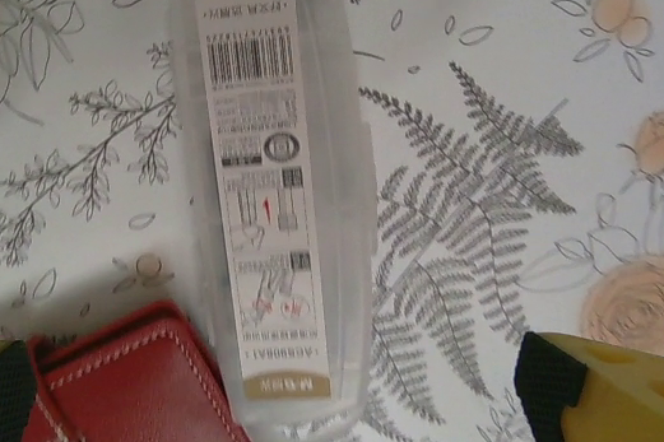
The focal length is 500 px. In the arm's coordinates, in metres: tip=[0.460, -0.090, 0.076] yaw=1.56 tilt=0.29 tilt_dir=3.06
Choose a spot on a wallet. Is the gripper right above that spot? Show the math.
Wallet: at (144, 403)
Spot straight below the gripper: (269, 284)
Offset right in the image ≈ -0.036 m
Offset up in the image ≈ -0.035 m
Image right, in the arm's axes = (cos(yaw), sin(yaw)) = (cos(1.56), sin(1.56)) = (0.011, 1.000)
Image up, in the arm's axes = (-sin(yaw), cos(yaw)) = (-1.000, 0.011)
Move = offset right × image right + offset up × image up = -0.036 × (0.011, 1.000) + (-0.035) × (-1.000, 0.011) = (0.035, -0.036) m
Target = tip + move = (0.460, -0.090) + (0.035, -0.036) = (0.495, -0.126) m
Length of the move = √(0.035² + (-0.036)²) = 0.050 m
Lined up (within 0.02 m)? 0.050 ≥ 0.02, so no
